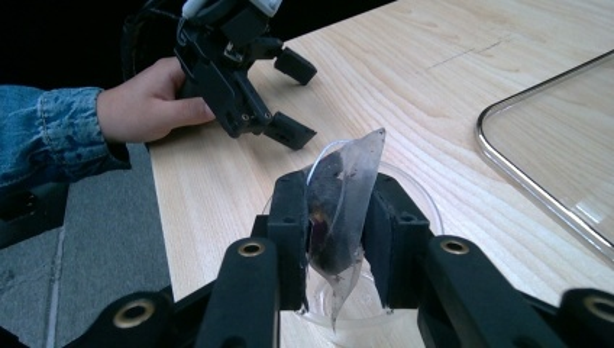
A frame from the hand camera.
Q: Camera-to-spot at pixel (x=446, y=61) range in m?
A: 0.33 meters
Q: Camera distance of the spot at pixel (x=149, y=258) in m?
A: 1.01 meters
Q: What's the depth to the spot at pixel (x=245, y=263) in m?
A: 0.07 meters
